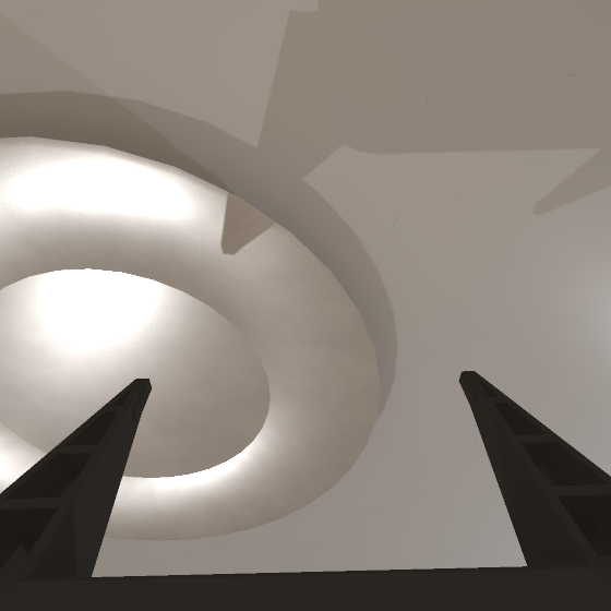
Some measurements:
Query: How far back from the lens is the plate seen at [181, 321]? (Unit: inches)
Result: about 7.3 inches
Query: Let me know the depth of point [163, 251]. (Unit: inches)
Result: about 6.2 inches
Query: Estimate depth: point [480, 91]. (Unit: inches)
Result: about 5.4 inches
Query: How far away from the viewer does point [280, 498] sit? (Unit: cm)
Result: about 25.2 centimetres
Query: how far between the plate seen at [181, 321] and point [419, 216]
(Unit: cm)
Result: about 11.0 centimetres
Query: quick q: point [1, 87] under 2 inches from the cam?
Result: no
